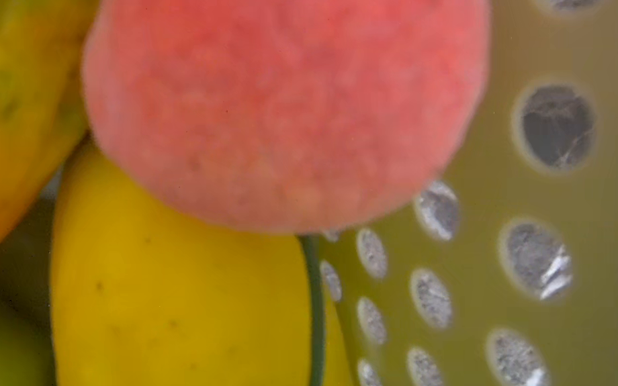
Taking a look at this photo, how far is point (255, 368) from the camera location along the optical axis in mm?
69

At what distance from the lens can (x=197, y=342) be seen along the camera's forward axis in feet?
0.213

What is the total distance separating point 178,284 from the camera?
0.065 meters

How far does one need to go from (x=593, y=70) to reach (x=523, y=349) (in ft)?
0.105

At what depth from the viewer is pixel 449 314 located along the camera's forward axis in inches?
2.81

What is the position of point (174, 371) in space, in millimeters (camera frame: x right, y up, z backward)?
(-20, -24, -64)

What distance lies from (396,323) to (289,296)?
0.80 inches

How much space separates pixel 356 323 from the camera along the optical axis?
0.092 metres

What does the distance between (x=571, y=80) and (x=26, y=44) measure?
58 mm

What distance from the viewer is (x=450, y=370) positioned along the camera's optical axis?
74mm

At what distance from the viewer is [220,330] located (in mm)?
67

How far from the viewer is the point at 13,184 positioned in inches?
2.06

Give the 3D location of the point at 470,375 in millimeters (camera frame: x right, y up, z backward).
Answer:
(22, -25, -71)

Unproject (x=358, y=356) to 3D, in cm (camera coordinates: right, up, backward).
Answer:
(0.9, -3.1, -9.4)

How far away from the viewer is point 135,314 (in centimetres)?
6.3
